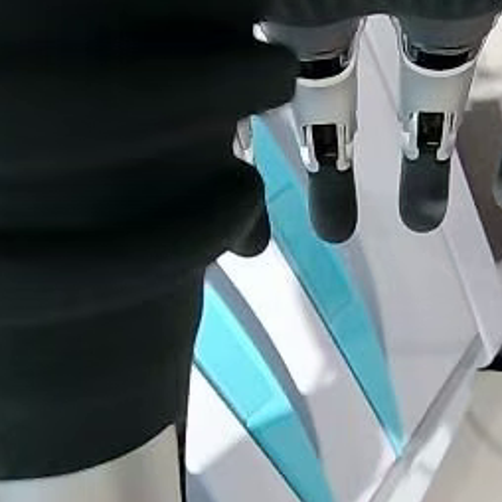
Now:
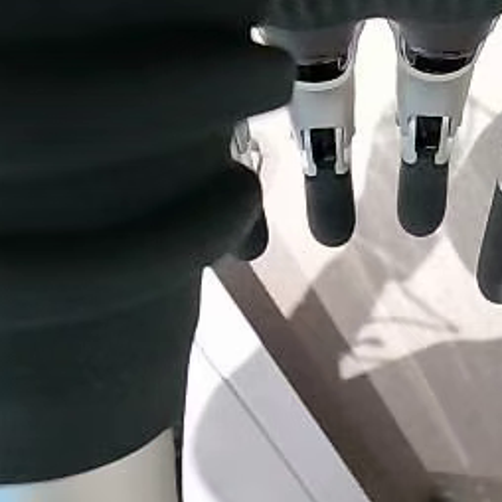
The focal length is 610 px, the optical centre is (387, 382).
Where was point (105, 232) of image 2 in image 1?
on the gripper
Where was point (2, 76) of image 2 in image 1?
on the gripper
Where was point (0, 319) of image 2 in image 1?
on the gripper
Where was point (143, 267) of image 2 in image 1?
on the gripper
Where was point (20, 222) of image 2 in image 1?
on the gripper
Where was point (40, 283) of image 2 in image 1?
on the gripper
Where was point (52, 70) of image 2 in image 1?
on the gripper
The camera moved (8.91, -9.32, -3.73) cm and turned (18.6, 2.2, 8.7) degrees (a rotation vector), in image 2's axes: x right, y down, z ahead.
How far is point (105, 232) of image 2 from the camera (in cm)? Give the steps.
Match in image 1: it moves with the camera, so can't triangulate
Depth: about 4.8 cm
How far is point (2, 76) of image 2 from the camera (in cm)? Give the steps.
Match in image 1: it moves with the camera, so can't triangulate
Depth: about 3.9 cm
